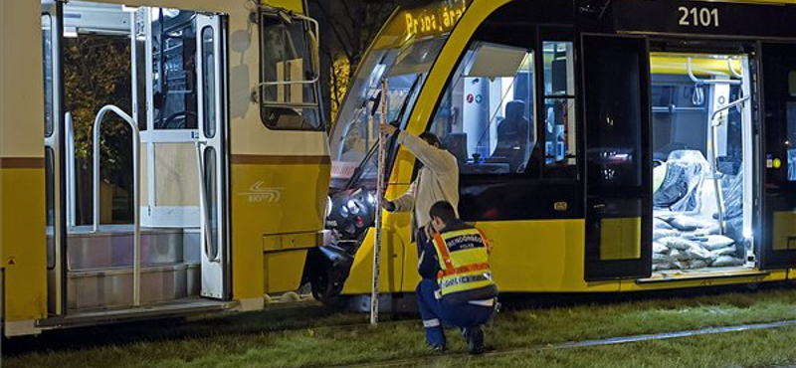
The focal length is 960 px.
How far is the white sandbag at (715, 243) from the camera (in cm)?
1039.8
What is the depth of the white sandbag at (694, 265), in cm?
1018.8
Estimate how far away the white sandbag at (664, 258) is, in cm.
1018.8
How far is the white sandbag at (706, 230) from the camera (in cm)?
1075.0
